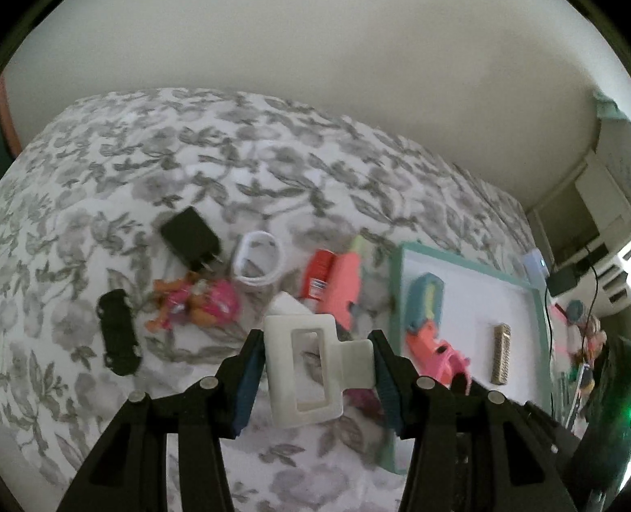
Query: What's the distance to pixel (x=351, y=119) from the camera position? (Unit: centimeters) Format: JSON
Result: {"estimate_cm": 41.5}
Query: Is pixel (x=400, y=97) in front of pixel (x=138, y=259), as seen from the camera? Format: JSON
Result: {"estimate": false}
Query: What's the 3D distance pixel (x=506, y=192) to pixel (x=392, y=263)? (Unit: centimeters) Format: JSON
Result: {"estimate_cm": 50.7}
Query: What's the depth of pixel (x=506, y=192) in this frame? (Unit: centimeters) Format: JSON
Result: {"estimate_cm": 49.5}
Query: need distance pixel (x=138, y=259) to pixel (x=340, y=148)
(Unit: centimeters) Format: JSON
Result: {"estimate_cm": 30.9}
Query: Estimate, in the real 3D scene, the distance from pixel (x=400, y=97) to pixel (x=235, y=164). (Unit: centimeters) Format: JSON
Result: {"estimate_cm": 34.6}
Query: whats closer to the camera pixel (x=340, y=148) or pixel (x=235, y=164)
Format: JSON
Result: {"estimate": "pixel (x=235, y=164)"}
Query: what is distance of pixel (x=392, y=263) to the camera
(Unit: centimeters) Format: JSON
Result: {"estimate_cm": 26.5}
